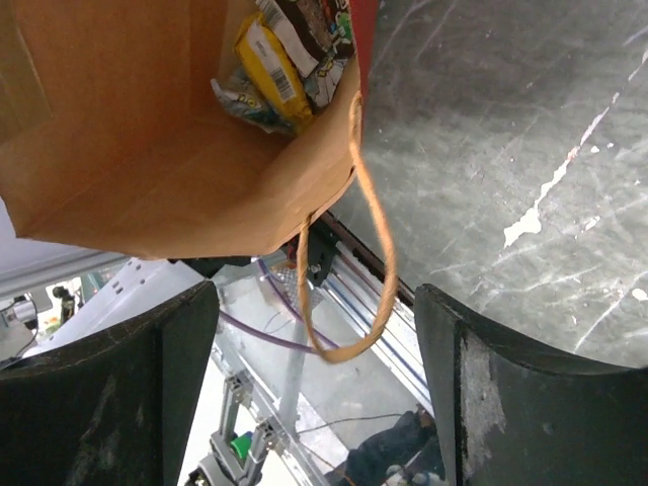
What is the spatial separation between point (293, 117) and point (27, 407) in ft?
1.20

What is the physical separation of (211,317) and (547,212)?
243 mm

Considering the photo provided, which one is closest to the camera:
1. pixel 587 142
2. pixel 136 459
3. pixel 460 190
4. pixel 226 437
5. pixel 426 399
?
pixel 136 459

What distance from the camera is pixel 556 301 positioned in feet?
0.95

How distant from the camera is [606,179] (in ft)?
0.81

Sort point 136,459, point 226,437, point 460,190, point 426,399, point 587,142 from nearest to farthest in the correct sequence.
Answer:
point 136,459
point 587,142
point 460,190
point 426,399
point 226,437

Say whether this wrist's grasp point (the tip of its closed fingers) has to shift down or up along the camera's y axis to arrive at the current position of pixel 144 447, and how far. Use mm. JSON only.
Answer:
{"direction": "down", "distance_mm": 29}

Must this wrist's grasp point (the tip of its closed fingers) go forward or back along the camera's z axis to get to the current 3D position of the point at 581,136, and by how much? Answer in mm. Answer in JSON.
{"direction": "forward", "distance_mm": 99}

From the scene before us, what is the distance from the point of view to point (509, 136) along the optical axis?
28.2 cm

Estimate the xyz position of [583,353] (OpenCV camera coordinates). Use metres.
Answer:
(0.184, 0.083, 0.287)

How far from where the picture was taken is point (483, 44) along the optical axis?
0.28m

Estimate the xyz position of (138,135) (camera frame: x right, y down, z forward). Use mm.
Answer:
(-166, -90, 338)

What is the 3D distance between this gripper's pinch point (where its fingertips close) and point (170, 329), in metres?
0.06

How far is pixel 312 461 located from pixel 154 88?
0.65 m

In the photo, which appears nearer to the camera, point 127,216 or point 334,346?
point 127,216

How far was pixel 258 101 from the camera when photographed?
39.8 cm

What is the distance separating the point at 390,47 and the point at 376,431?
1.502ft

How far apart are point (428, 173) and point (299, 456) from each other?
63.1 cm

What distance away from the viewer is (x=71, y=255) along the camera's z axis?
648mm

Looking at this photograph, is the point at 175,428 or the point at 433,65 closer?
the point at 175,428

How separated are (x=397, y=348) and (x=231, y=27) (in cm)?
36.8

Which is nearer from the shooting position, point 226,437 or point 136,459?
point 136,459

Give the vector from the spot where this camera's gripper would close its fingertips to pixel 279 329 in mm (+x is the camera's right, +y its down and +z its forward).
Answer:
(-79, 126, 486)

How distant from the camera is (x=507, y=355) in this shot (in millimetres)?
76

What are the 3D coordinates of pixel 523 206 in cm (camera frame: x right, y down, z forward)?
(14.0, -2.5, 28.9)

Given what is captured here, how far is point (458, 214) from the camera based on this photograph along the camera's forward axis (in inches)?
13.07

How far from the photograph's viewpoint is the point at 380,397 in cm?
49.3
